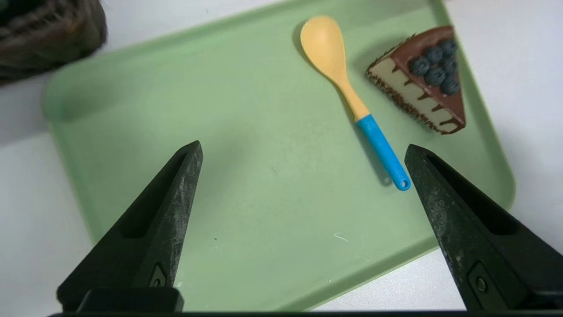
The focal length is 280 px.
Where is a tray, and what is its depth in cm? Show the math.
Location: (132, 132)
Edge pixels: (231, 17), (335, 298)
Span in the image = √((335 − 231)² + (298 − 17)²) = 300 px
True span ≈ 27.4 cm
Distance from the camera = focal length × true span / span in the image = 280 × 27.4 / 300 = 25.6 cm
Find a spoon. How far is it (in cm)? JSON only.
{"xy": [352, 97], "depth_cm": 26.6}
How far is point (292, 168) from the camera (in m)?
0.263
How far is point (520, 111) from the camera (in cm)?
30.1
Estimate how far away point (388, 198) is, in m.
0.273
